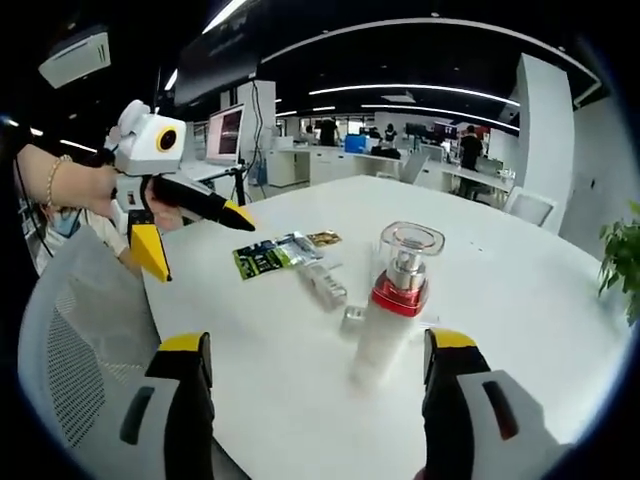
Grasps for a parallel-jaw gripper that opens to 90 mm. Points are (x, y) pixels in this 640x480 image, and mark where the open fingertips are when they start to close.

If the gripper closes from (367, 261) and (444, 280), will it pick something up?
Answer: Yes

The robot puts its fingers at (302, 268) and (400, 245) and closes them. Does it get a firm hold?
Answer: No

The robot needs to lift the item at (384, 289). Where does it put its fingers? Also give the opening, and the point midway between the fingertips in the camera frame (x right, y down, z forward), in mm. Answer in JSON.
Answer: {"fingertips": [[362, 261], [448, 283]], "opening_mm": 63, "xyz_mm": [60, 21, 132]}

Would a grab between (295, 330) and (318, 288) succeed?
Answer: No

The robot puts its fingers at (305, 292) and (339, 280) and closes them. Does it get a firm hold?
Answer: Yes

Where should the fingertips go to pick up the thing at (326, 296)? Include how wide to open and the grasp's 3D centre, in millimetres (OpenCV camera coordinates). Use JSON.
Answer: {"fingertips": [[305, 295], [341, 281]], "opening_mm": 65, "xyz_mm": [11, 72, 317]}

